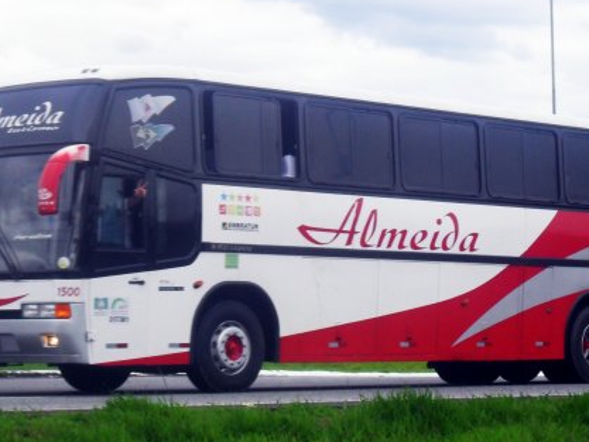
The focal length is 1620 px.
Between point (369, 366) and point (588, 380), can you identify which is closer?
point (588, 380)

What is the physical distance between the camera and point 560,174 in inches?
894

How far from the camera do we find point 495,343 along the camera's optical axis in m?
21.5

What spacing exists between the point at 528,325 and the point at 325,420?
10.1 meters

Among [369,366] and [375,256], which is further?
[369,366]

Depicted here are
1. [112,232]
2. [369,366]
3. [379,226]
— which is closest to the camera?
[112,232]

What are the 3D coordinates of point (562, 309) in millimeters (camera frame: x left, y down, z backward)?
(-3722, 1234, -22474)

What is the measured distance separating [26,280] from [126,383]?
578 cm

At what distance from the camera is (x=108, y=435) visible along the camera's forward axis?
10676mm

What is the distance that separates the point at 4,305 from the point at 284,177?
368 centimetres

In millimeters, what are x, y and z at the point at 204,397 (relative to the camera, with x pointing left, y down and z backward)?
(904, 1765, -16252)

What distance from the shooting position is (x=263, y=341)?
18.4m

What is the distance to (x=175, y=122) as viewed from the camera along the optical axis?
57.5ft

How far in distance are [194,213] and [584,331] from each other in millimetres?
7515

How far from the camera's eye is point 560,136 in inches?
904

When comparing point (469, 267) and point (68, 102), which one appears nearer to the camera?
point (68, 102)

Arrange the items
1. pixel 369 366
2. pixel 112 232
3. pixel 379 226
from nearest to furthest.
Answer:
pixel 112 232
pixel 379 226
pixel 369 366

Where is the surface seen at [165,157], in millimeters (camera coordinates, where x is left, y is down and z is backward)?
(1373, -679, -17361)

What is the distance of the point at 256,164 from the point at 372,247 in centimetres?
215

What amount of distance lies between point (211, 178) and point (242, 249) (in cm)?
93

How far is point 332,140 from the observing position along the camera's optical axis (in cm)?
1946

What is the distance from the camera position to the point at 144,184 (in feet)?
56.1

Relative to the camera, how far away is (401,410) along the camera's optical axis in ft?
40.6
